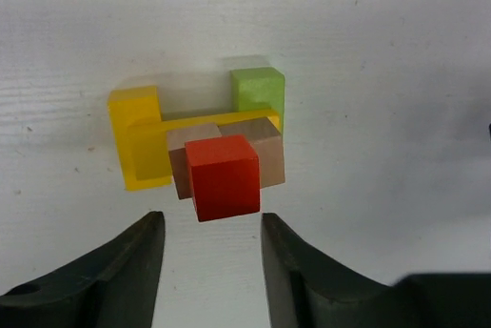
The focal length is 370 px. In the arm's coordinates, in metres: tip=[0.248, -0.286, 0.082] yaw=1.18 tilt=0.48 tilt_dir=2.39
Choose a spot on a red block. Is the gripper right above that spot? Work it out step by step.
Red block: pixel (224, 178)
Where the gripper would land: (187, 160)
Error right in the picture ≈ 0.006 m
Error up in the picture ≈ 0.024 m (measured parallel to the ground, though from here the point appears below the landing spot)
Picture right, in the arm's axes = (cos(yaw), sin(yaw)) = (cos(1.18), sin(1.18)) = (0.381, 0.925)
Picture up, in the arm's axes = (-sin(yaw), cos(yaw)) = (-0.925, 0.381)
Move = error right × picture right + error up × picture up = 0.006 × (0.381, 0.925) + 0.024 × (-0.925, 0.381) = (-0.020, 0.015) m
New position = tip + move = (0.248, -0.286) + (-0.020, 0.015) = (0.228, -0.271) m
Distance to move = √((-0.020)² + 0.015²) = 0.025 m
Lined up (within 0.02 m)? 0.025 ≥ 0.02, so no
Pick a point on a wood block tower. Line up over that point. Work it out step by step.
Wood block tower: pixel (206, 149)
Where the gripper would land: (187, 160)
Error right in the picture ≈ 0.002 m
Error up in the picture ≈ 0.033 m
Picture right, in the arm's axes = (cos(yaw), sin(yaw)) = (cos(1.18), sin(1.18)) = (0.381, 0.925)
Picture up, in the arm's axes = (-sin(yaw), cos(yaw)) = (-0.925, 0.381)
Move = error right × picture right + error up × picture up = 0.002 × (0.381, 0.925) + 0.033 × (-0.925, 0.381) = (-0.030, 0.014) m
New position = tip + move = (0.248, -0.286) + (-0.030, 0.014) = (0.218, -0.272) m
Distance to move = √((-0.030)² + 0.014²) = 0.033 m
Lined up to begin with (within 0.02 m)? 0.033 ≥ 0.02, so no
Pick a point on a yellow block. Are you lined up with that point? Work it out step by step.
Yellow block: pixel (133, 140)
Where the gripper would land: (187, 160)
Error right in the picture ≈ -0.029 m
Error up in the picture ≈ 0.027 m
Picture right, in the arm's axes = (cos(yaw), sin(yaw)) = (cos(1.18), sin(1.18)) = (0.381, 0.925)
Picture up, in the arm's axes = (-sin(yaw), cos(yaw)) = (-0.925, 0.381)
Move = error right × picture right + error up × picture up = -0.029 × (0.381, 0.925) + 0.027 × (-0.925, 0.381) = (-0.036, -0.017) m
New position = tip + move = (0.248, -0.286) + (-0.036, -0.017) = (0.212, -0.303) m
Distance to move = √((-0.036)² + (-0.017)²) = 0.040 m
Lined up (within 0.02 m)? 0.040 ≥ 0.02, so no
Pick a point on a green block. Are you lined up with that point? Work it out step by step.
Green block: pixel (259, 90)
Where the gripper would land: (187, 160)
Error right in the picture ≈ 0.035 m
Error up in the picture ≈ 0.048 m
Picture right, in the arm's axes = (cos(yaw), sin(yaw)) = (cos(1.18), sin(1.18)) = (0.381, 0.925)
Picture up, in the arm's axes = (-sin(yaw), cos(yaw)) = (-0.925, 0.381)
Move = error right × picture right + error up × picture up = 0.035 × (0.381, 0.925) + 0.048 × (-0.925, 0.381) = (-0.031, 0.051) m
New position = tip + move = (0.248, -0.286) + (-0.031, 0.051) = (0.217, -0.235) m
Distance to move = √((-0.031)² + 0.051²) = 0.060 m
Lined up (within 0.02 m)? 0.060 ≥ 0.02, so no
